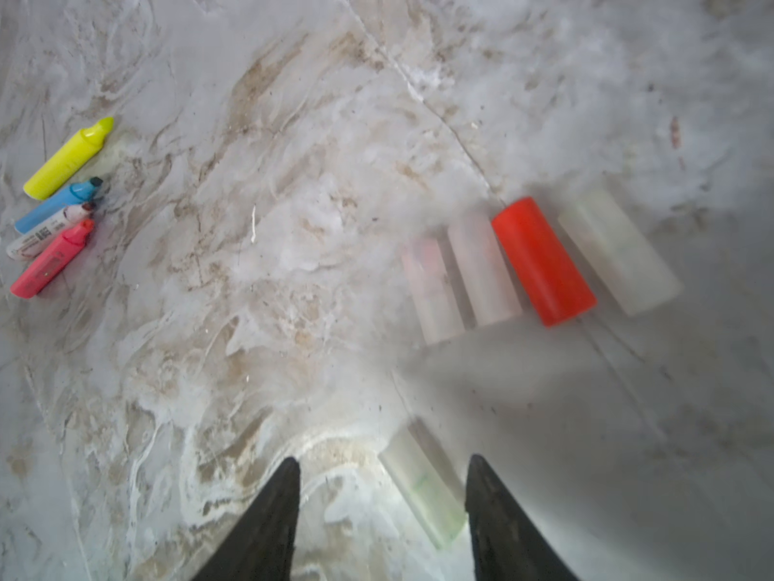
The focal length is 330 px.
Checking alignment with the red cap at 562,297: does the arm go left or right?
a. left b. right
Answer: b
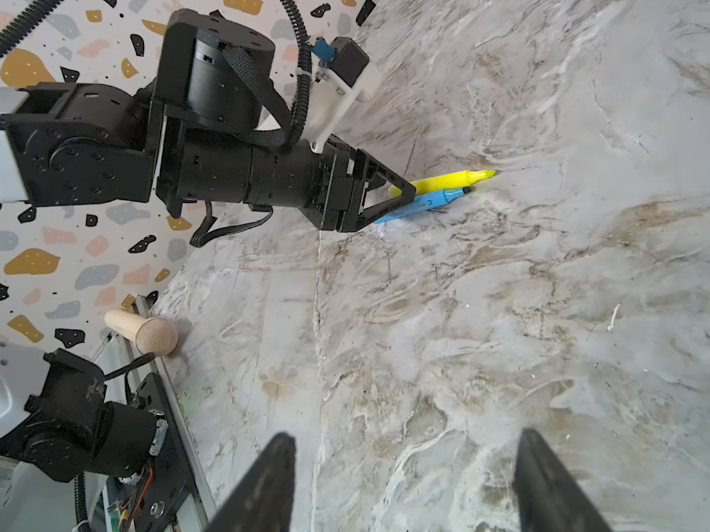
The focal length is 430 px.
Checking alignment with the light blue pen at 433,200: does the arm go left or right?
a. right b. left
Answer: a
